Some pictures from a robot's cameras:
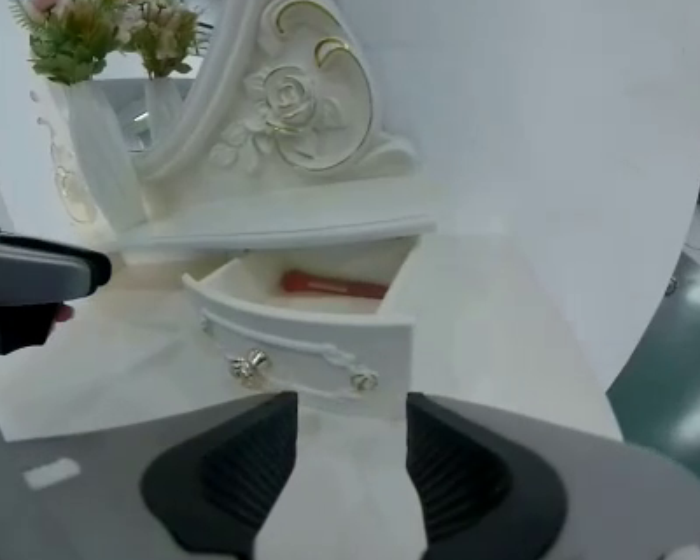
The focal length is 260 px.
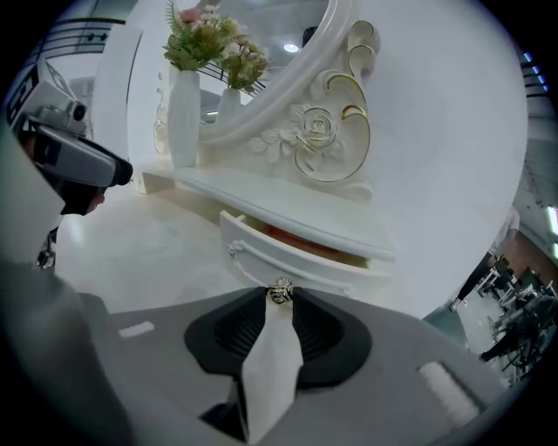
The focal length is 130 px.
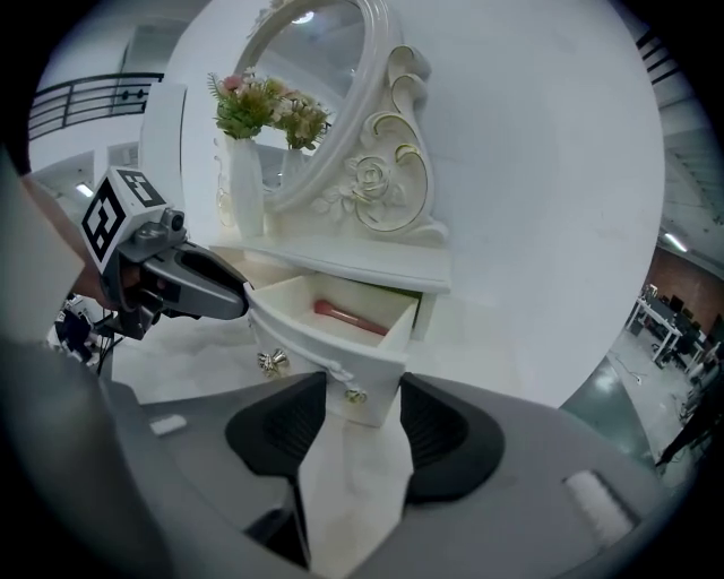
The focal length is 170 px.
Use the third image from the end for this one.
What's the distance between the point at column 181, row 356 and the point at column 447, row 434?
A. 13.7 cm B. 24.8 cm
B. 24.8 cm

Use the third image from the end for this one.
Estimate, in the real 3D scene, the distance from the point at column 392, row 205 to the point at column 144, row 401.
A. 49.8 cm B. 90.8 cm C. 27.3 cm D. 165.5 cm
C. 27.3 cm

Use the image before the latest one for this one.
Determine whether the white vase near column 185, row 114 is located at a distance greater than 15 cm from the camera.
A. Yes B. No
A. Yes

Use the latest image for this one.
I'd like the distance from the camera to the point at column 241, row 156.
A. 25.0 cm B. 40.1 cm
A. 25.0 cm

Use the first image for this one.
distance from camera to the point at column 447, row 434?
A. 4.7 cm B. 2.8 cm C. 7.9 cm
C. 7.9 cm

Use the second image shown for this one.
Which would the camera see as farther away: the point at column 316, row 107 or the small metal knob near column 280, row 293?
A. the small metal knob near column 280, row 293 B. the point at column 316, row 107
B. the point at column 316, row 107

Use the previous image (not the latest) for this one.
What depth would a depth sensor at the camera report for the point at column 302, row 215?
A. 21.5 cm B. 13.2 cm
B. 13.2 cm

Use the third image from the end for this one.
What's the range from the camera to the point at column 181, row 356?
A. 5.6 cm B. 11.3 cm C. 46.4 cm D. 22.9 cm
D. 22.9 cm

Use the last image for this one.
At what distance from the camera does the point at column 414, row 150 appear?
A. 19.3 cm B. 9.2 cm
A. 19.3 cm

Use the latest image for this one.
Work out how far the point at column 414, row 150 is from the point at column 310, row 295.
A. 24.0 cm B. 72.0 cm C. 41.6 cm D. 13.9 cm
A. 24.0 cm

